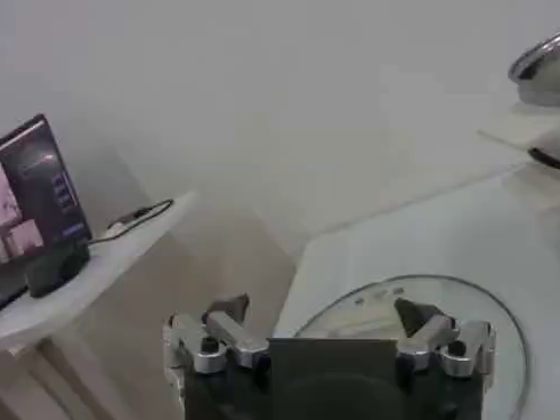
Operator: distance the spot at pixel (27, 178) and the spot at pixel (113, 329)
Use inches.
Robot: About 20.7 in.
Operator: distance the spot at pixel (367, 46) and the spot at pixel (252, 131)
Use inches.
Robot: About 10.5 in.
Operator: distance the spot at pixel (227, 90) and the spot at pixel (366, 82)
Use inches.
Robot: About 10.4 in.
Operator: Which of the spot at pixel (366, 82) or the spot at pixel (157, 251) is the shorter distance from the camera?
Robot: The spot at pixel (366, 82).
